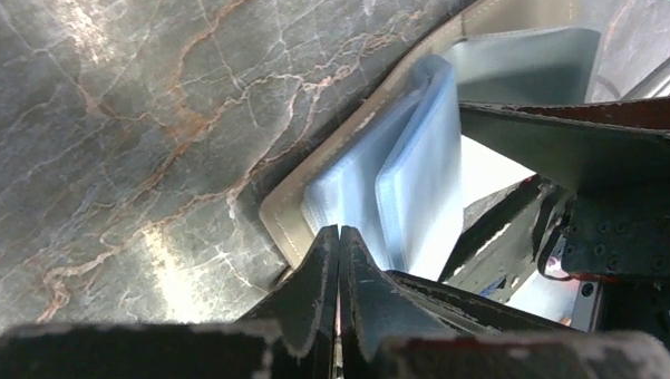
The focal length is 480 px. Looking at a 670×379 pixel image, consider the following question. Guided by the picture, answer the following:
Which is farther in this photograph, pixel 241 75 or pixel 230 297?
pixel 230 297

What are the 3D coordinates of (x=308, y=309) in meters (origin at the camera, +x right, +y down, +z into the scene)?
(-0.005, 0.021, 0.084)

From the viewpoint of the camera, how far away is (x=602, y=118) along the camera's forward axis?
0.164 meters

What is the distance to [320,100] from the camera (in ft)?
0.482

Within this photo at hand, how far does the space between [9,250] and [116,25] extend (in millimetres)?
52

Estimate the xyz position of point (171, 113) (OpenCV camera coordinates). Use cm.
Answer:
(-3.8, -1.8, 11.3)

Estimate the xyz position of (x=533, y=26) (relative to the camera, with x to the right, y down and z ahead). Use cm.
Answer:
(8.9, -7.3, 21.2)

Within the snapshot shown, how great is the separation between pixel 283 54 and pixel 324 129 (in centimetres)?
3.3

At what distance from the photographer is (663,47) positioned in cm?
43.5

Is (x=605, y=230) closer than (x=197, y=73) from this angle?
No

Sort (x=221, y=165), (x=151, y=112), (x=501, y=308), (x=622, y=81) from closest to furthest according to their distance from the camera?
1. (x=151, y=112)
2. (x=221, y=165)
3. (x=501, y=308)
4. (x=622, y=81)

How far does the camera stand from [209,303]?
154mm

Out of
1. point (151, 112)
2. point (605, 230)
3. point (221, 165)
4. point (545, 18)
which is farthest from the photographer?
point (545, 18)

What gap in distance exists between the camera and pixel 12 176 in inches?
3.77

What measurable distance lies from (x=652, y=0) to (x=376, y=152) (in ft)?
1.043

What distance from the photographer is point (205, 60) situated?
113 millimetres

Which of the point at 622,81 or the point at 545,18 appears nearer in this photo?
the point at 545,18

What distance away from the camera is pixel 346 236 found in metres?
0.133

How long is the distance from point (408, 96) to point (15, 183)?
4.57 inches

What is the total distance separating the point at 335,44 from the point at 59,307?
99 mm

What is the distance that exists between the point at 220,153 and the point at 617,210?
158 millimetres

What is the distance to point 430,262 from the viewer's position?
0.197 metres

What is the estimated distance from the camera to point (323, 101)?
148 mm
